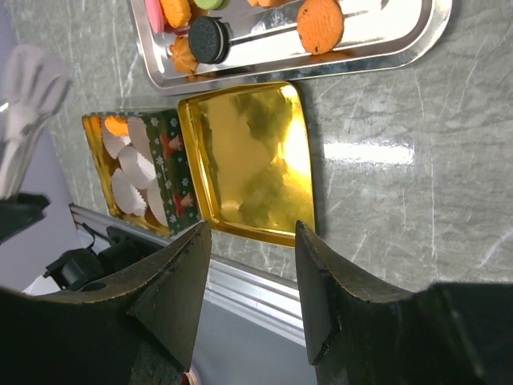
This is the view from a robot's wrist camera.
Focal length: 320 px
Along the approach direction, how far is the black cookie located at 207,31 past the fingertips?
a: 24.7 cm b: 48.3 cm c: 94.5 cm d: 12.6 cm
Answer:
a
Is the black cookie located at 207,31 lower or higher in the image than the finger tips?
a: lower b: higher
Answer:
b
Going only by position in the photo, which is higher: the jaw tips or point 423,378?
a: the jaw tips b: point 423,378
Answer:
a
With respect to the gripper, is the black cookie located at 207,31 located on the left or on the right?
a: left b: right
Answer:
a
